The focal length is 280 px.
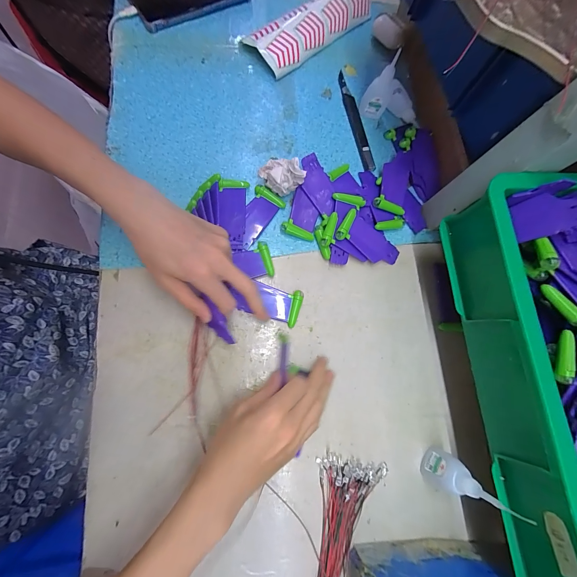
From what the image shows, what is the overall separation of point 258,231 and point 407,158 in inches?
9.01

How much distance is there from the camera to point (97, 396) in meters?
0.286

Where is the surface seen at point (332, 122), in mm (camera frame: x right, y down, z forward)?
(63, -236, 394)

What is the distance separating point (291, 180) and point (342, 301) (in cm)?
15.8

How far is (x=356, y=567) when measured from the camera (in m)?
0.266

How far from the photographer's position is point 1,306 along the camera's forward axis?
31.1cm

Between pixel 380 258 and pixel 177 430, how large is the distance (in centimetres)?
30.5

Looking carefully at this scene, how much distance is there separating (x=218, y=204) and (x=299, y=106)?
0.199 metres

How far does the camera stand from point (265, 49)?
377 millimetres

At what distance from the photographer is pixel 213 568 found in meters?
0.266

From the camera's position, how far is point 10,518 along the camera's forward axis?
332 mm

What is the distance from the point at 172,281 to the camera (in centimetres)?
26.5

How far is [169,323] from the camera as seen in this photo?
312 millimetres

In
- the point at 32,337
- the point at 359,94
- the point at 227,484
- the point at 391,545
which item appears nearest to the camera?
the point at 227,484

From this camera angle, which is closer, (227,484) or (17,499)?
(227,484)

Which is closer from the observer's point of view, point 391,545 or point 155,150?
point 391,545

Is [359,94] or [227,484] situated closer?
[227,484]

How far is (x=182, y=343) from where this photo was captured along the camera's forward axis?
0.309m

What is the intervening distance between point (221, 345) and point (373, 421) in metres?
0.196

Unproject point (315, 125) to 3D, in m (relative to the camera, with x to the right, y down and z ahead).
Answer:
(0.038, -0.230, 0.390)

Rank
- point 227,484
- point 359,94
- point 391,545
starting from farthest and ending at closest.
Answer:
point 359,94
point 391,545
point 227,484

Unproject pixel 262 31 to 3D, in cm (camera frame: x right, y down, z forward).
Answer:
(-3.5, -35.3, 38.1)

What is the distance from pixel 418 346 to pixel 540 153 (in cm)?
22.0
